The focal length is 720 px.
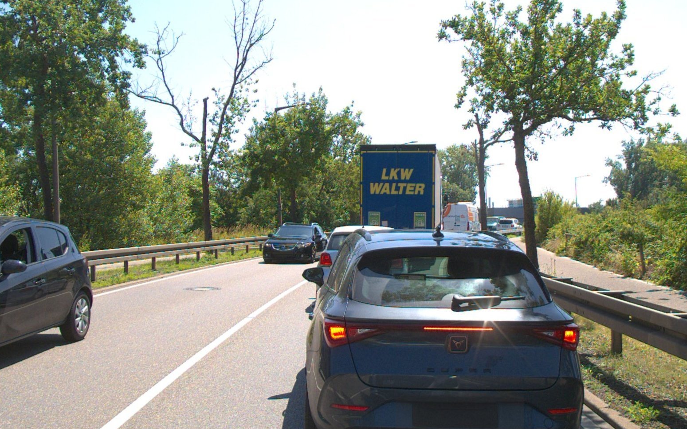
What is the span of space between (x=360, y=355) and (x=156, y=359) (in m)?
4.64

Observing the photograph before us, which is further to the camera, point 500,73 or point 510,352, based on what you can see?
point 500,73

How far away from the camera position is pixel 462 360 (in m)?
3.88

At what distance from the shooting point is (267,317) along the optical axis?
37.5ft

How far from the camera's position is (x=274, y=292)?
1548 cm

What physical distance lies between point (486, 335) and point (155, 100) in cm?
2435

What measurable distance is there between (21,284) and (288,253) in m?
18.5

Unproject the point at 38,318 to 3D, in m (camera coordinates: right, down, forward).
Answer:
(-3.28, 1.07, 7.67)

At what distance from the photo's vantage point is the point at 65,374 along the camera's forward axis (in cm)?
699

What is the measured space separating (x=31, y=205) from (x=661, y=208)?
2351 centimetres

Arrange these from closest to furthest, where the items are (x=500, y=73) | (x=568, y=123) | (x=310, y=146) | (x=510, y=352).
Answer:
1. (x=510, y=352)
2. (x=500, y=73)
3. (x=568, y=123)
4. (x=310, y=146)

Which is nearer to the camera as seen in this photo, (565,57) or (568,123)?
(565,57)

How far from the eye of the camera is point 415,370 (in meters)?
3.86

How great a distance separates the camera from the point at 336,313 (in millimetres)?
4237

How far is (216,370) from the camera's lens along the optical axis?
7.37m

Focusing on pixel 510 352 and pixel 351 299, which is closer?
pixel 510 352

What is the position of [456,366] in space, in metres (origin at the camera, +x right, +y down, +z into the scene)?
(0.61, 0.78, 3.88)

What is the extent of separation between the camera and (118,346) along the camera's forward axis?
8.60 m

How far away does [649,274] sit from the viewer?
1692 centimetres

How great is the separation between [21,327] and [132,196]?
81.3ft

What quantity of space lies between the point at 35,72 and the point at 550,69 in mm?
10826

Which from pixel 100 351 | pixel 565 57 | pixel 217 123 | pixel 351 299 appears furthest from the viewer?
pixel 217 123

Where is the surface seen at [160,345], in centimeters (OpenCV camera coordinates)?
(-226, 155, 882)
